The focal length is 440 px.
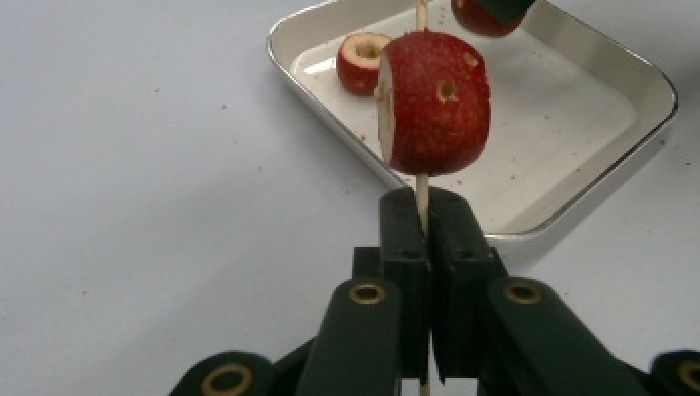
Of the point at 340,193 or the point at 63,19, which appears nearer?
the point at 340,193

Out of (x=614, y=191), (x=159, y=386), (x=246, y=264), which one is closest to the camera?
(x=159, y=386)

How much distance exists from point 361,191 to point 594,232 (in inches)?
3.67

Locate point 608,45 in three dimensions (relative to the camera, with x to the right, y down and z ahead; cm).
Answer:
(13.1, -7.8, 21.3)

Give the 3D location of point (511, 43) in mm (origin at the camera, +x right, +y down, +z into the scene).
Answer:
(89, -85, 234)

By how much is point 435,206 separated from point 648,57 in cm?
22.9

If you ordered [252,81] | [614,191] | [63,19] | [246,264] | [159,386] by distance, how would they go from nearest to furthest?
1. [159,386]
2. [246,264]
3. [614,191]
4. [252,81]
5. [63,19]

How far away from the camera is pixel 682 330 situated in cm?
14.3

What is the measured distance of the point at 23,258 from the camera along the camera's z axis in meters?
0.150

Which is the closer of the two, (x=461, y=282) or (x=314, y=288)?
(x=461, y=282)

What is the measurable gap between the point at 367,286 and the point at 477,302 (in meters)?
0.018

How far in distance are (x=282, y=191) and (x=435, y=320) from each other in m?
0.103

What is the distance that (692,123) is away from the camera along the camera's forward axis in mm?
207

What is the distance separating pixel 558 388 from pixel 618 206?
0.511 feet

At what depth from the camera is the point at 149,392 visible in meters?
0.127

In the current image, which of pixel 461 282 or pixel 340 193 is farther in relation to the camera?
pixel 340 193

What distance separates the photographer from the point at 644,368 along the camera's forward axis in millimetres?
133

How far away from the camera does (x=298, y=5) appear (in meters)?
0.249

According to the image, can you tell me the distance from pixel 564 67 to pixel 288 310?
0.618 feet

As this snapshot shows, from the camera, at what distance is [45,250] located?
15.2 cm

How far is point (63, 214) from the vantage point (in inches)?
6.34

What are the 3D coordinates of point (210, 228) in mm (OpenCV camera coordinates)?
(-50, 11, 160)

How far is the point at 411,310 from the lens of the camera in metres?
0.074
